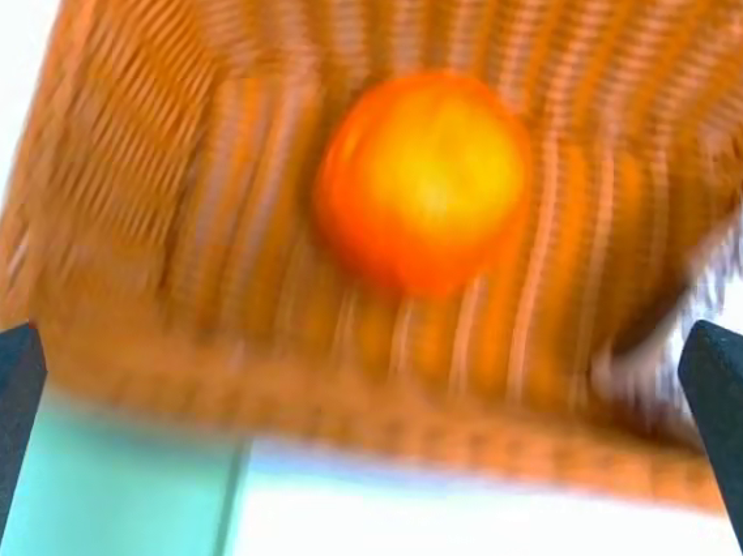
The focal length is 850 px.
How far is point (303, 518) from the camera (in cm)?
33.6
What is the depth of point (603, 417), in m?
0.32
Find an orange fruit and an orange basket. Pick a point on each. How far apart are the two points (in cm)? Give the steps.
Orange fruit: pixel (421, 180), depth: about 28.8 cm
Orange basket: pixel (705, 59), depth: about 31.5 cm
Gap across the image: about 12.3 cm
Depth gap = 31.5 - 28.8 = 2.7 cm
Distance = sqrt(gap across the image^2 + depth gap^2) = sqrt(12.3^2 + 2.7^2) = 12.6 cm
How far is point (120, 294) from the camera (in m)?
0.31
